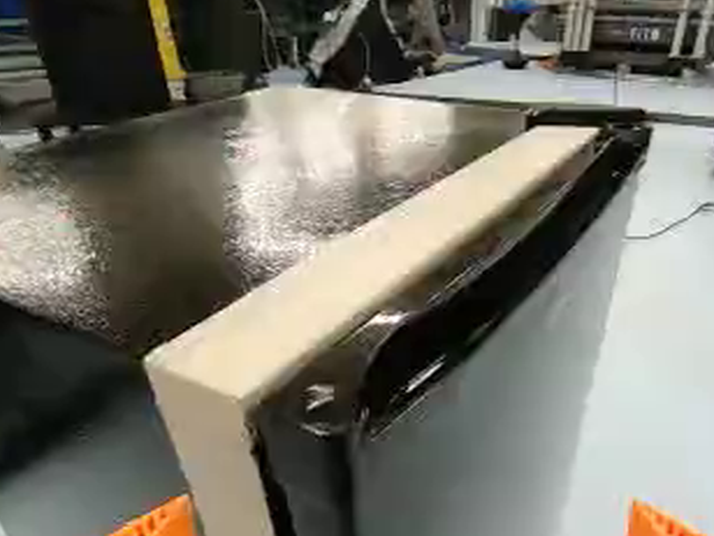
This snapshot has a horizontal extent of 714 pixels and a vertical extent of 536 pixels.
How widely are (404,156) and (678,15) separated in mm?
5989

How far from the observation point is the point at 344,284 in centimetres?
24.6

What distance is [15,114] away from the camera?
426.2 centimetres

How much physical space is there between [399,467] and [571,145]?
12.88 inches

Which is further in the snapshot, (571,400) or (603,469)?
(603,469)

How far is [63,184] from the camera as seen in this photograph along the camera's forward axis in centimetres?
39.1

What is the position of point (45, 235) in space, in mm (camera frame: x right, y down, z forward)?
(-161, -14, 315)

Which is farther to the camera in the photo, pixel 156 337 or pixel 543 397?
pixel 543 397

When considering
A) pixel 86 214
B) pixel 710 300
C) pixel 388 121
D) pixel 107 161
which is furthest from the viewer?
pixel 710 300

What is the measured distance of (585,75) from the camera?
18.478 feet

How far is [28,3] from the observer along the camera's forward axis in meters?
3.71

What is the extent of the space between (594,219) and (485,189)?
0.09 m

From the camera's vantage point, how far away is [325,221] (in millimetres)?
317

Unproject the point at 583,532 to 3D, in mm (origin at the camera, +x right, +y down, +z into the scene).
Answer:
(442, 512, 967)

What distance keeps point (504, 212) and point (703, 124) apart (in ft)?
14.51

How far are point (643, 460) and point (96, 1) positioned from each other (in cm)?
392.5

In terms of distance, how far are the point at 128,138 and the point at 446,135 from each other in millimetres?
255

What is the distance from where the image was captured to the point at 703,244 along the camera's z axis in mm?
2189

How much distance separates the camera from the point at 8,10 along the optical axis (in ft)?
13.31

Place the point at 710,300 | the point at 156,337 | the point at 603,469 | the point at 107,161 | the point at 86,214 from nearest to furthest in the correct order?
the point at 156,337, the point at 86,214, the point at 107,161, the point at 603,469, the point at 710,300

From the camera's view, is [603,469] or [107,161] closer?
[107,161]

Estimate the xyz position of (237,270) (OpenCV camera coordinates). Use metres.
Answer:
(-0.054, 0.003, 0.267)

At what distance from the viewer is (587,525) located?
98.1 centimetres
